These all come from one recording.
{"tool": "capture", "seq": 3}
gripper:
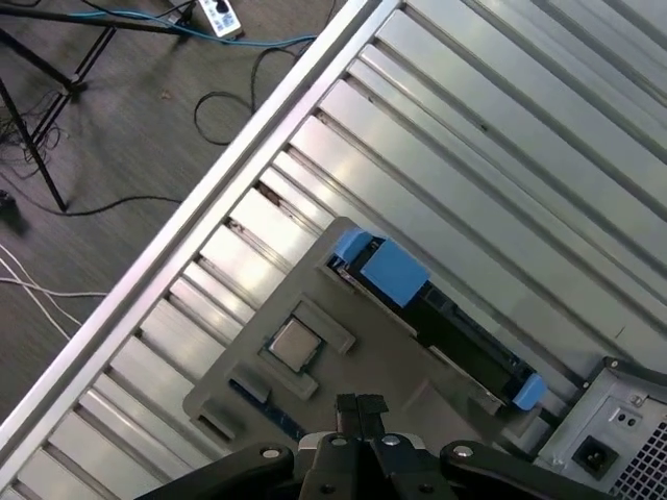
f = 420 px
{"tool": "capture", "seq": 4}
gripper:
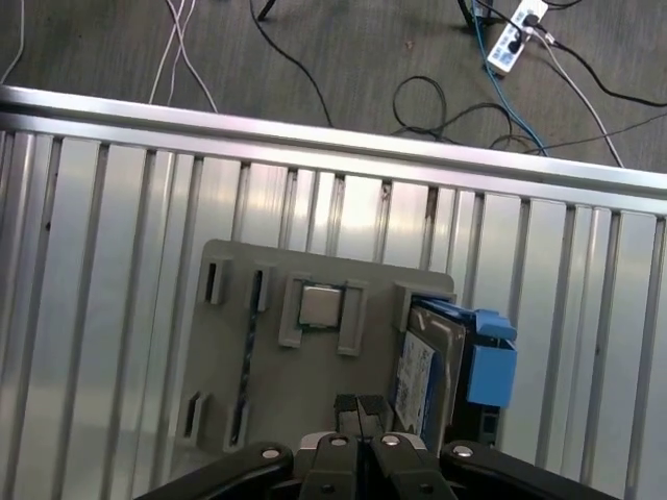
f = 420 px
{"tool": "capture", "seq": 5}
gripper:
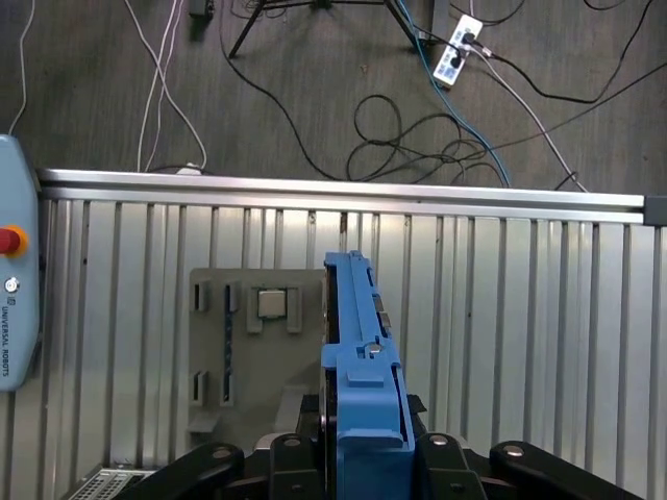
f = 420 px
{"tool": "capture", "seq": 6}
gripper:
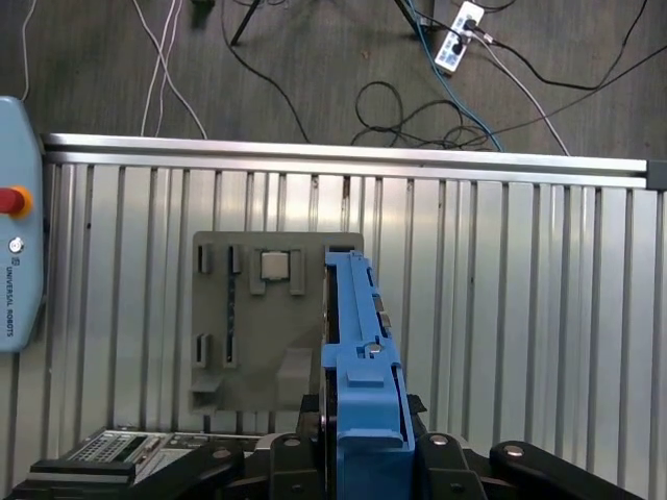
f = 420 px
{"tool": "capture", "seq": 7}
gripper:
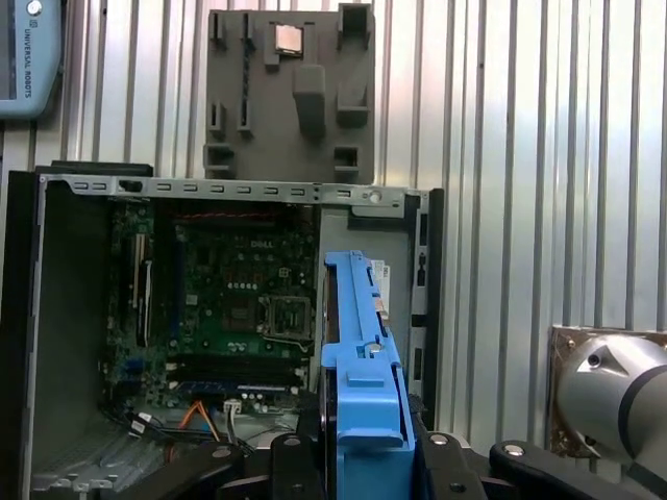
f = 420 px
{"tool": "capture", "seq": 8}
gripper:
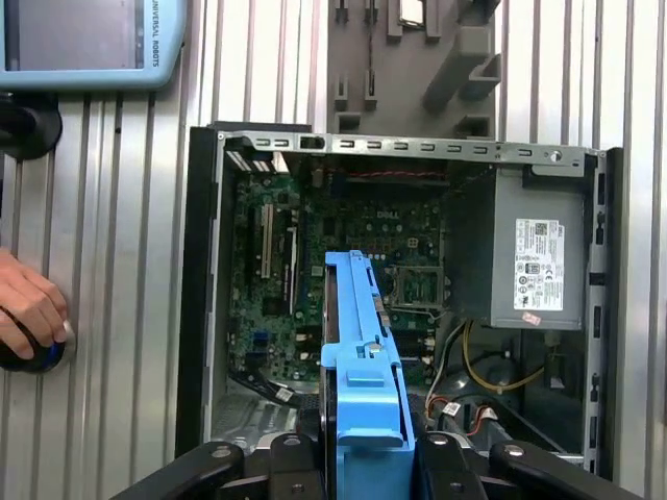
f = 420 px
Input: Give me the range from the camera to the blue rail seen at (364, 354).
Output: 15.0 cm
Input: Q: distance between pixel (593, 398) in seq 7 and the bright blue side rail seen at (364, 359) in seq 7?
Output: 43.2 cm
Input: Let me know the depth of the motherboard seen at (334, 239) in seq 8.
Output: 49.0 cm
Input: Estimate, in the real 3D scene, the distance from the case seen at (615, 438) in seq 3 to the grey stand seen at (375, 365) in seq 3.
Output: 18.3 cm
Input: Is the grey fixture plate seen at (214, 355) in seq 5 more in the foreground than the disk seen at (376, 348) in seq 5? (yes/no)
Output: no
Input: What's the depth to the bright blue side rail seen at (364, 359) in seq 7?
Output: 14.5 cm
